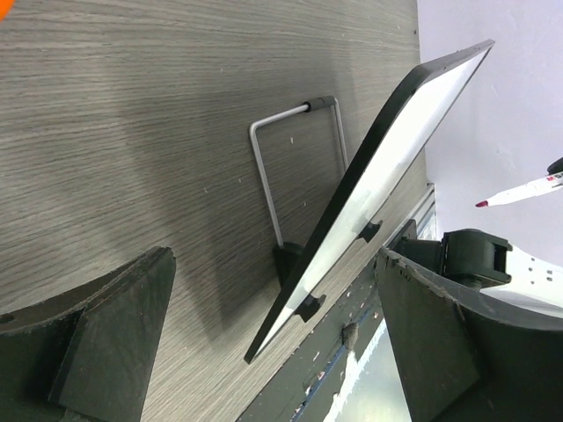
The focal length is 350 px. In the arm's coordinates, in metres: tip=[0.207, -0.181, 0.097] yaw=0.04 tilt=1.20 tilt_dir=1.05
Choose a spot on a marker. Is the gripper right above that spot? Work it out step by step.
Marker: pixel (550, 184)
Where the gripper would land: (155, 247)
Error right in the image ≈ 0.155 m
Error up in the image ≈ 0.038 m
Image right, in the arm's axes = (cos(yaw), sin(yaw)) = (cos(0.04), sin(0.04)) = (0.999, 0.040)
Image up, in the arm's axes = (-sin(yaw), cos(yaw)) = (-0.040, 0.999)
Move = error right × image right + error up × image up = 0.155 × (0.999, 0.040) + 0.038 × (-0.040, 0.999) = (0.153, 0.044) m
Target = tip + move = (0.207, -0.181) + (0.153, 0.044) = (0.360, -0.137) m
Distance to move = √(0.153² + 0.044²) = 0.159 m
Lined up (within 0.02 m)? 0.159 ≥ 0.02, so no
